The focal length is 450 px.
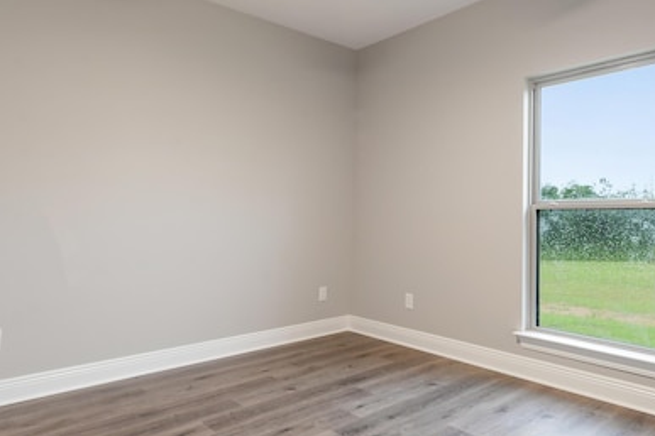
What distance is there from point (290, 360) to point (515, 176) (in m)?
2.14

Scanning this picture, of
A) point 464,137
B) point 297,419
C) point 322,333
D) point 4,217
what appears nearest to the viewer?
point 297,419

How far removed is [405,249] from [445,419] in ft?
5.77

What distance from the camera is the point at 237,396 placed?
2.76 m

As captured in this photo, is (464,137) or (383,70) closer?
(464,137)

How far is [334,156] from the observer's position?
432cm

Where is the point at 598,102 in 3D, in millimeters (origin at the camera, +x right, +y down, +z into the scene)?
(1766, -748, 2812)

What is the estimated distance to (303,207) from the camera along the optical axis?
410 cm

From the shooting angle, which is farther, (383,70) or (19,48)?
(383,70)

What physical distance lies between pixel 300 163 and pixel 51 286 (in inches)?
80.7

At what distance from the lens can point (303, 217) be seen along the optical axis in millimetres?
4099

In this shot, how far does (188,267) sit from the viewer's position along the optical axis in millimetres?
3472

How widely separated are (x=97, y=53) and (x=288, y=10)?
1407 millimetres

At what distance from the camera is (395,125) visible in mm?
4047

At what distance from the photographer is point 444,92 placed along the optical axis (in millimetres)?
3615

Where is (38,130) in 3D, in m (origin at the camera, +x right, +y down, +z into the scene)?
(-1.69, -0.50, 2.96)

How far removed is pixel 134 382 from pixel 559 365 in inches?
110

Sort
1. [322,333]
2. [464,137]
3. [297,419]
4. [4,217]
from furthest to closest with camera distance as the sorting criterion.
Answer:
[322,333] > [464,137] > [4,217] > [297,419]

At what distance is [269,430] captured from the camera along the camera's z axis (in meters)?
2.29

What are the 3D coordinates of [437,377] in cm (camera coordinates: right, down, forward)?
(77, 111, 299)

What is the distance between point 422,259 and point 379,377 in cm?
113

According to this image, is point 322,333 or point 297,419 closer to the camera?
point 297,419

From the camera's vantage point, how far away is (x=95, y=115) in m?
3.16
